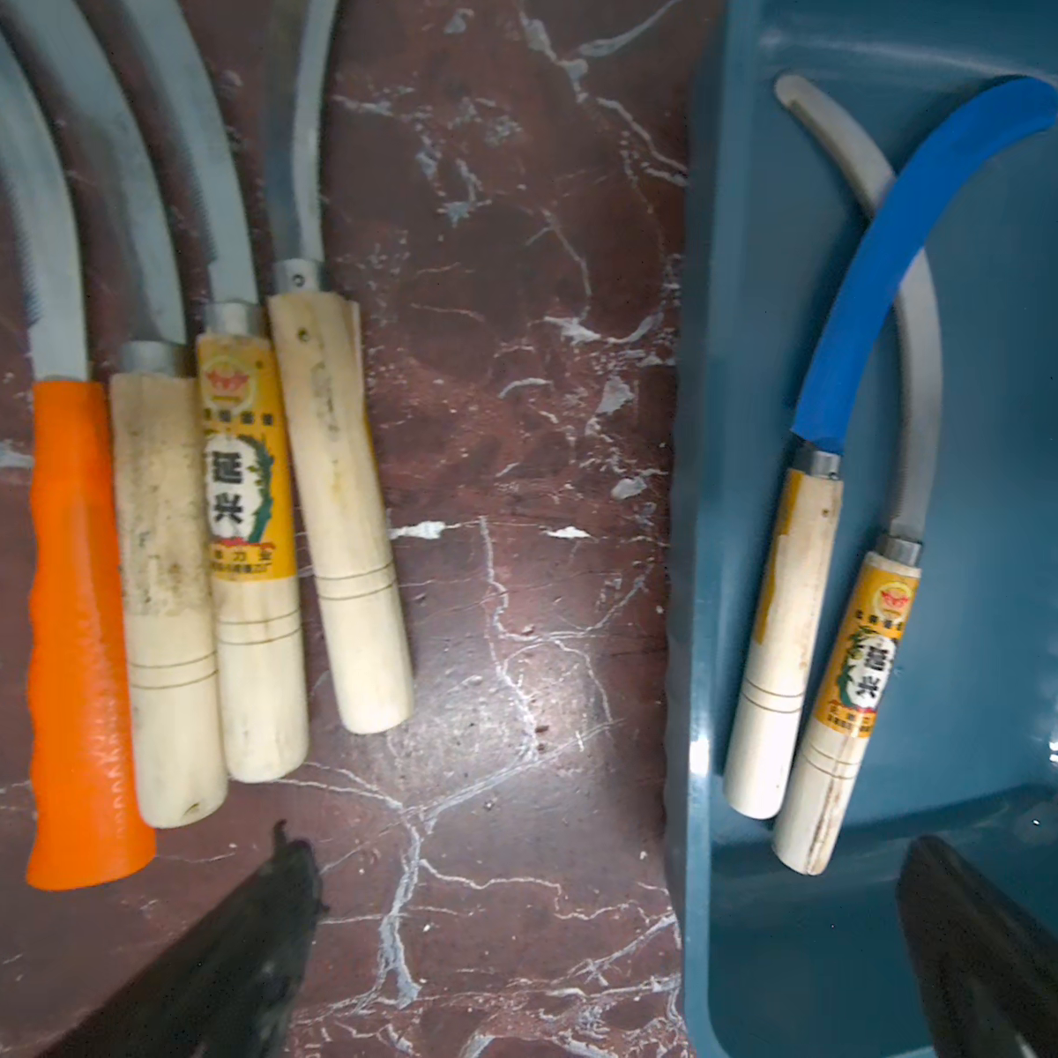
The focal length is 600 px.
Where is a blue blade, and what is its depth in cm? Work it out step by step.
Location: (1014, 108)
Opposite edges: (792, 431), (1021, 78)
Size in the image = √((1021 - 792)² + (431 - 78)²) = 421 px
Physical size ≈ 15.0 cm
Distance from the camera = focal length × physical size / size in the image = 600 × 15.0 / 421 = 21.4 cm
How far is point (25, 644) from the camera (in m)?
0.184
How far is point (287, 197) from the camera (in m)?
0.170
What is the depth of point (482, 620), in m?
0.217
